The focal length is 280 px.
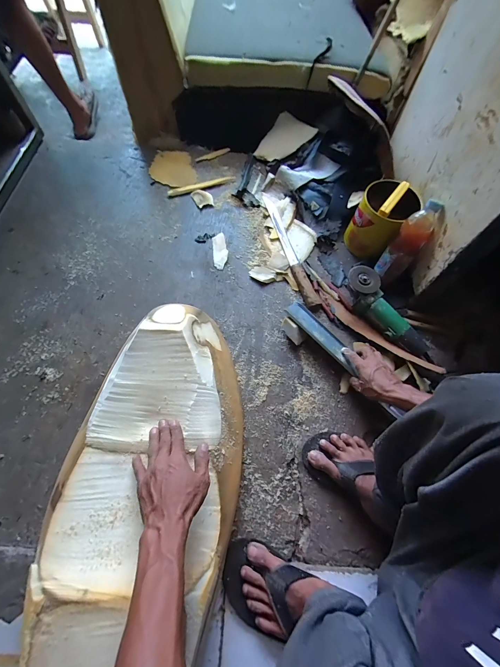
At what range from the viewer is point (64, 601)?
0.382m

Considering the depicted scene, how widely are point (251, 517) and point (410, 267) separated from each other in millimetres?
731

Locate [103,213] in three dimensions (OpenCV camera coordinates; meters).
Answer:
(-0.459, -0.375, 0.853)

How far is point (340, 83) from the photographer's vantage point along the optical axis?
0.766m

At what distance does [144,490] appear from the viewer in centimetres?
39.6

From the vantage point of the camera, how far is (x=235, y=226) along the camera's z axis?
0.862 m

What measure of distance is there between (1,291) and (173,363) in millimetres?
580

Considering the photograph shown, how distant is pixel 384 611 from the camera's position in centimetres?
34.9

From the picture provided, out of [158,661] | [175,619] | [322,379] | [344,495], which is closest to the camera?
[158,661]

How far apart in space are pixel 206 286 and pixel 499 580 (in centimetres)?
71.5

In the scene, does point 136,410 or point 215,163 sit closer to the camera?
point 136,410

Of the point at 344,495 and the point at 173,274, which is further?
the point at 173,274

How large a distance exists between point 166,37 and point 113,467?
1158 mm

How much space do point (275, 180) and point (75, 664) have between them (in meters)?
1.138

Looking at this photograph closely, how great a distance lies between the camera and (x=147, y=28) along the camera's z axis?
2.584 feet

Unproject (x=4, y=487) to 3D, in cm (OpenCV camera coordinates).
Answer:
(-49.9, 31.2, 55.5)

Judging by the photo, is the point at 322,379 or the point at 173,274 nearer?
the point at 322,379

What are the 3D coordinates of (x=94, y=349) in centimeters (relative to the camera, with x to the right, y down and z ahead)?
(-38.4, 4.0, 67.7)

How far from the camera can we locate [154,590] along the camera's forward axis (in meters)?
0.290

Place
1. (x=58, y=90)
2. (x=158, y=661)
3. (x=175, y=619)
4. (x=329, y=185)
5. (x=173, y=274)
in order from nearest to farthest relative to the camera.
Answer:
1. (x=158, y=661)
2. (x=175, y=619)
3. (x=173, y=274)
4. (x=329, y=185)
5. (x=58, y=90)

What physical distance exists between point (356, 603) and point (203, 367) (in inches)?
16.93

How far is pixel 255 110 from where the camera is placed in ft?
3.154

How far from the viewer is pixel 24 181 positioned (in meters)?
0.883
